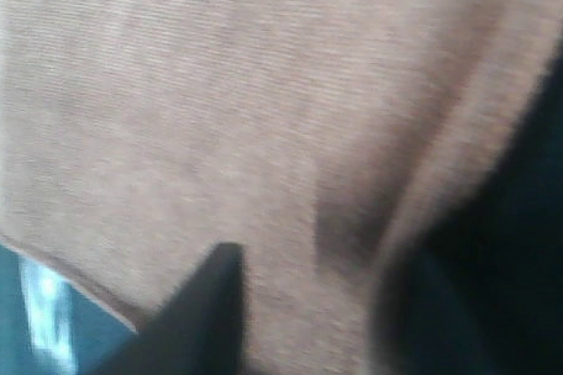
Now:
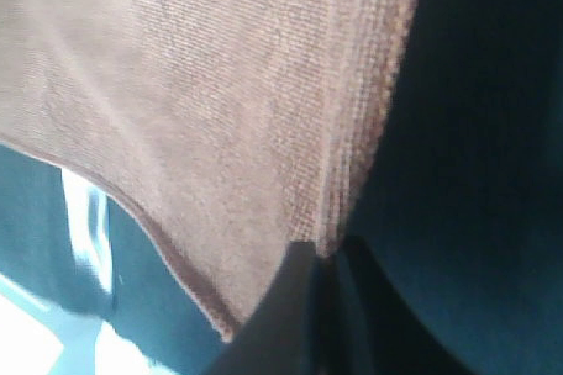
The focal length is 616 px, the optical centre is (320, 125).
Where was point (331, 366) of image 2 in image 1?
on the gripper
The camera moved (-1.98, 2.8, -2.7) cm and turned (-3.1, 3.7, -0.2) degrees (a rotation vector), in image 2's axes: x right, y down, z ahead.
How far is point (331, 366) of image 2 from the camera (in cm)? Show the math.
Same point in image 1: it moves with the camera, so can't triangulate
Depth ≈ 10.9 cm
